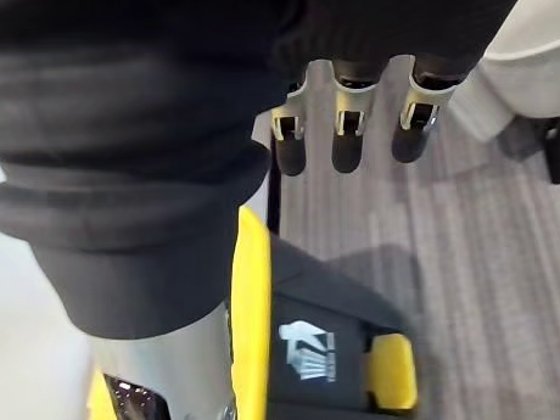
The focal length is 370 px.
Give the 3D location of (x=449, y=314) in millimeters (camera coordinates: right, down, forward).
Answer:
(305, 188, 637)

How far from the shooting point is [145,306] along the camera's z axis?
5.5cm

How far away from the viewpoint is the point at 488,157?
28.35 inches

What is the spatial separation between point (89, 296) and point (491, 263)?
0.707 metres

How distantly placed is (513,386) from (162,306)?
654mm

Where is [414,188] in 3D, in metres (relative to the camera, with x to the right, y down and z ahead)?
(0.296, -0.048, 0.805)

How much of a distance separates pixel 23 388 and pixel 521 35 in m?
0.753

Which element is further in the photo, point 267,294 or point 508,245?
point 508,245

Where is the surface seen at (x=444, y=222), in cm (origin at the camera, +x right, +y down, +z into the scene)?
(32.9, 2.4, 72.2)

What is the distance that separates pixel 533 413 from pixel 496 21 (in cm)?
62.8

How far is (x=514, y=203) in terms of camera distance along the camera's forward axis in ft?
2.135

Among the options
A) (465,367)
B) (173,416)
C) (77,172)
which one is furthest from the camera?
(465,367)

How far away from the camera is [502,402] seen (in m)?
0.528

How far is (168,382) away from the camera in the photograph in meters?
0.063

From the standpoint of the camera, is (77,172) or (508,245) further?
(508,245)

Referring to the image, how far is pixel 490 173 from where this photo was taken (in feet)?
2.311

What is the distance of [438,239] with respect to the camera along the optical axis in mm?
715

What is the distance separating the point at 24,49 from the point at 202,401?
2.41 inches

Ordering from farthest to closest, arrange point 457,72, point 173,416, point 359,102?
point 359,102
point 457,72
point 173,416

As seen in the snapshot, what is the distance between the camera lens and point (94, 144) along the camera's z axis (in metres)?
0.044

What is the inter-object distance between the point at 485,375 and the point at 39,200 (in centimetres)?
67.8

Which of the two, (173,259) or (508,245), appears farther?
(508,245)

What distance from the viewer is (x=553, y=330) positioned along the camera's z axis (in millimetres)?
528
